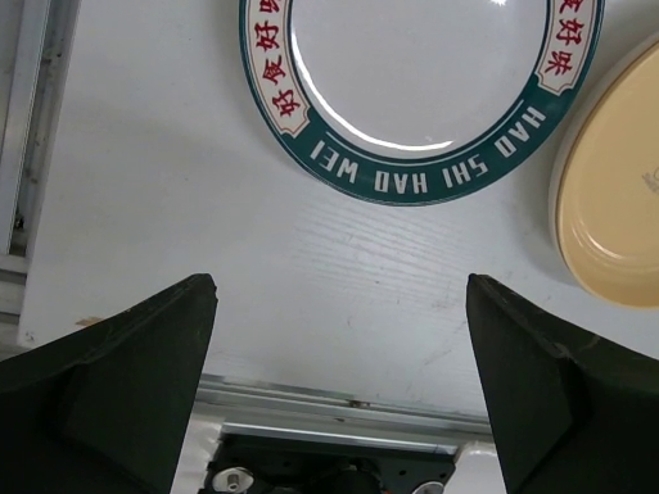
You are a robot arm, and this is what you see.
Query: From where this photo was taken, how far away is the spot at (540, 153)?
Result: 29.7 cm.
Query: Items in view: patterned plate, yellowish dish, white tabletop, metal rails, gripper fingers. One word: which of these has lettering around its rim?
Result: Plate
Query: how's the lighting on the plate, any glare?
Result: Yes, there are bright reflections on the plate's glossy surface.
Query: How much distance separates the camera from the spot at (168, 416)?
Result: 11.6 cm.
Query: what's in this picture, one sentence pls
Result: A wrist camera view looks down at a white surface holding a green-rimmed plate with Chinese characters and part of a yellowish dish, with two dark gripper fingers at the bottom and metal rails along the edges.
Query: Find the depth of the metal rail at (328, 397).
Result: 36.6 cm.
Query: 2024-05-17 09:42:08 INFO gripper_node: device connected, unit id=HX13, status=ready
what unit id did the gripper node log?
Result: The logged unit id is HX13.
